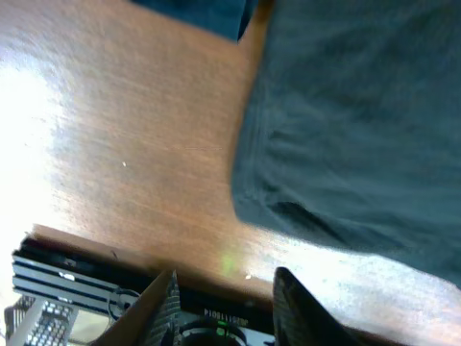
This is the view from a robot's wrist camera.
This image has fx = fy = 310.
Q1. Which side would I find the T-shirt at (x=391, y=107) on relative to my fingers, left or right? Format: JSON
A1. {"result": "right"}

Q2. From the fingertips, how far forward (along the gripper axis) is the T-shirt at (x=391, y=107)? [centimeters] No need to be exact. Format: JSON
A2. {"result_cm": 12}

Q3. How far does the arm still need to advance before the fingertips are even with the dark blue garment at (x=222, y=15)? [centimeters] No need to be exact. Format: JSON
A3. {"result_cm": 10}

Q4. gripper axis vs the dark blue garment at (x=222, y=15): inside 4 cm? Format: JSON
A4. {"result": false}

